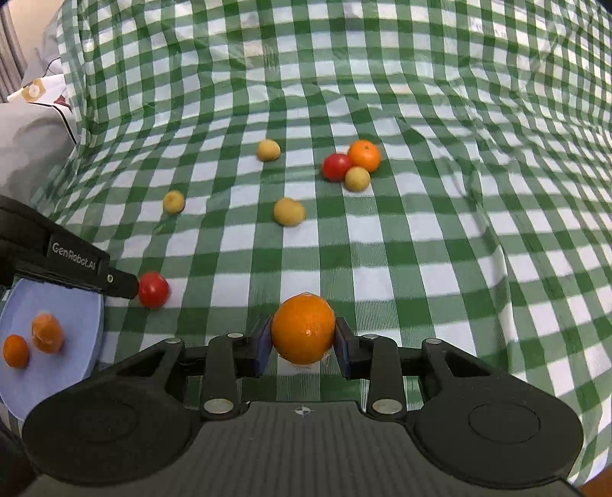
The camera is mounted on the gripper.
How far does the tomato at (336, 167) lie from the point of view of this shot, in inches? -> Somewhere near 11 inches.
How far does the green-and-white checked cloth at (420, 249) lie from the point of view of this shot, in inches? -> Somewhere near 10 inches.
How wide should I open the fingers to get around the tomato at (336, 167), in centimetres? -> Close to 3 centimetres.
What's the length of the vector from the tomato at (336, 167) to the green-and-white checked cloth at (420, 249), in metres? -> roughly 0.12 metres
